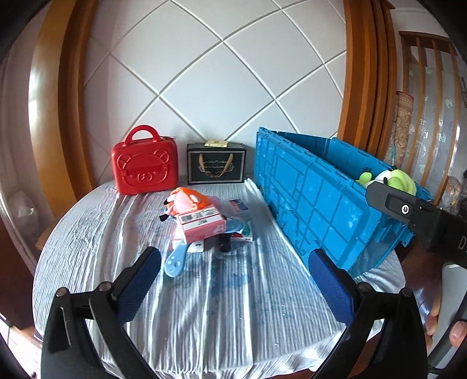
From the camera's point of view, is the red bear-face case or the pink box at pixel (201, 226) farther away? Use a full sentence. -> Of the pair the pink box at pixel (201, 226) and the red bear-face case, the one farther out is the red bear-face case.
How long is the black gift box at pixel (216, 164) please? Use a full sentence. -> Physically, the black gift box at pixel (216, 164) is about 27.3 cm in length.
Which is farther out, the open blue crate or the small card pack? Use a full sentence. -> Of the pair the open blue crate and the small card pack, the one farther out is the small card pack.
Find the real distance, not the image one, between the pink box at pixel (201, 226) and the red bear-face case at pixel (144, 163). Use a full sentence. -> Taking depth into account, the pink box at pixel (201, 226) and the red bear-face case are 42.3 cm apart.
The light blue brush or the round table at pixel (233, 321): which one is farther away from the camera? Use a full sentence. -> Of the light blue brush and the round table, the one with the larger depth is the light blue brush.
